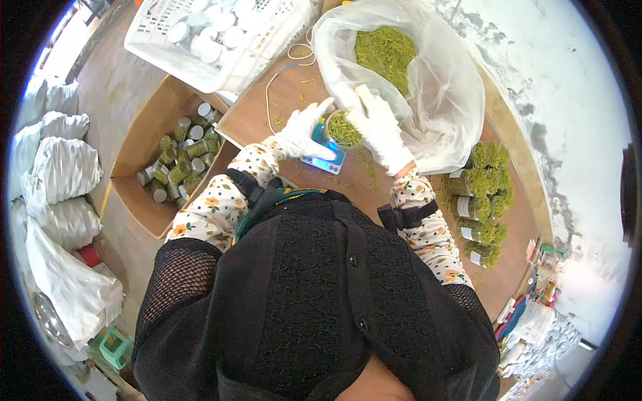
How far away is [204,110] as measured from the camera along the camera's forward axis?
100.2 cm

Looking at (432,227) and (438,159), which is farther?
(438,159)

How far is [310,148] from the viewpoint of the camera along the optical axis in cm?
38.9

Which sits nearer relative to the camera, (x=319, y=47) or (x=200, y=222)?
(x=200, y=222)

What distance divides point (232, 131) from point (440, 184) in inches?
25.13

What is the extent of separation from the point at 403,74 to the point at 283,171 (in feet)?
1.541

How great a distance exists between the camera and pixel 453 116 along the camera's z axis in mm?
435

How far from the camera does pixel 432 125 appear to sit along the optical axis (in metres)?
0.470

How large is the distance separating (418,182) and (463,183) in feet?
1.008

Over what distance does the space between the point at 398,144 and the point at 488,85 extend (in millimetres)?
614

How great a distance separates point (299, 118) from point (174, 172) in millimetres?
837

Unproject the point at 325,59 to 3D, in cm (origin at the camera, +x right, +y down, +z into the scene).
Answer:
(0.6, -34.5, 43.3)

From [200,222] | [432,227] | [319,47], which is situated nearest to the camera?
[200,222]

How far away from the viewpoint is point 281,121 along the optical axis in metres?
0.498

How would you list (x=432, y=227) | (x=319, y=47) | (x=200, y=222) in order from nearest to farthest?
1. (x=200, y=222)
2. (x=432, y=227)
3. (x=319, y=47)

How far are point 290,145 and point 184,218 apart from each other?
8.88 inches

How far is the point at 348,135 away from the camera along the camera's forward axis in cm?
38.7

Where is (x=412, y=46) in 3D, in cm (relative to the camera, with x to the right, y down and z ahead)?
(29.6, -49.8, 49.8)

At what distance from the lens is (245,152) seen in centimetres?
34.4

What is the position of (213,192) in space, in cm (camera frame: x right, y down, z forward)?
(-16.9, -0.6, 28.6)

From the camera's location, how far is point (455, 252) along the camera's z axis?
30.4 centimetres

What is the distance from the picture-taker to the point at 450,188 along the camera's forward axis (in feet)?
1.879
